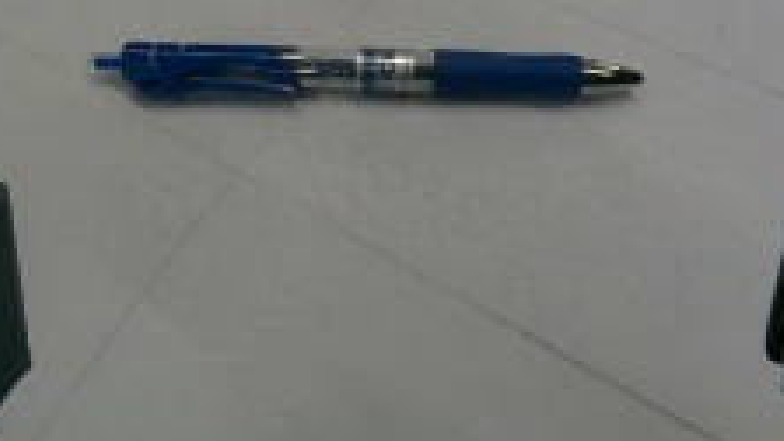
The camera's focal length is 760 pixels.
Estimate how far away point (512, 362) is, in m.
0.17
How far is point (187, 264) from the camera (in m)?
0.19
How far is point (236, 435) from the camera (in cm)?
17.1
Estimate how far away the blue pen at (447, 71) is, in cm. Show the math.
True size ≈ 14.6 cm
Edges: (106, 71), (635, 71)
Size in pixels = 635 − 106 = 529 px
Depth = focal length × true size ÷ size in pixels = 760 × 14.6 ÷ 529 = 21.0 cm
